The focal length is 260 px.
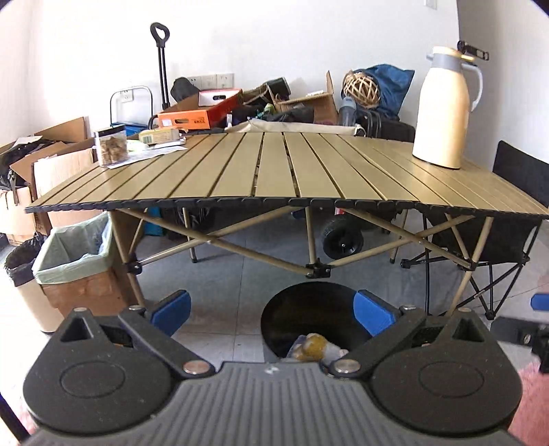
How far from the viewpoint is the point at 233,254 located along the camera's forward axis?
3.539 ft

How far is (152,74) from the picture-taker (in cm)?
115.1

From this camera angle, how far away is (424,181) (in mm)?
422

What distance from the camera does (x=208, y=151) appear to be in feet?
1.916

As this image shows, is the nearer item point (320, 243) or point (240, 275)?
point (240, 275)

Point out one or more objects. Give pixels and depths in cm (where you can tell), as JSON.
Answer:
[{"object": "cream thermos jug", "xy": [443, 110], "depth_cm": 47.1}, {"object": "lined cardboard box", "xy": [76, 261]}, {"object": "black round trash bin", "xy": [309, 319], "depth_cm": 57.9}, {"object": "black folding chair", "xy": [508, 233]}, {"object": "slatted tan table", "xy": [275, 172], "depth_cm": 43.4}]

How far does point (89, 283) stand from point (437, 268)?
1258 millimetres

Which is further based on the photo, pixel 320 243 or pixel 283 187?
pixel 320 243

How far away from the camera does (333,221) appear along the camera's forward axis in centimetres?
100.5

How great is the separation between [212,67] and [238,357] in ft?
4.471

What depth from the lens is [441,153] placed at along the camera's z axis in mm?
519

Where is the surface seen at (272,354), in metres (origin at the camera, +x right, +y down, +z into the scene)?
(-0.001, 0.197, 0.367)

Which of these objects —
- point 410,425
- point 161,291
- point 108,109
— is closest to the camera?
point 410,425

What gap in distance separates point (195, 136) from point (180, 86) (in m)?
0.582

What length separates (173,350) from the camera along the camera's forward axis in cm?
6.6

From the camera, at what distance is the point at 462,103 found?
44.3 cm

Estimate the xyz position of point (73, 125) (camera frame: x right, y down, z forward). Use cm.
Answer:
(-131.6, -68.4, 119.7)

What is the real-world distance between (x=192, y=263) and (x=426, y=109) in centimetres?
98.6
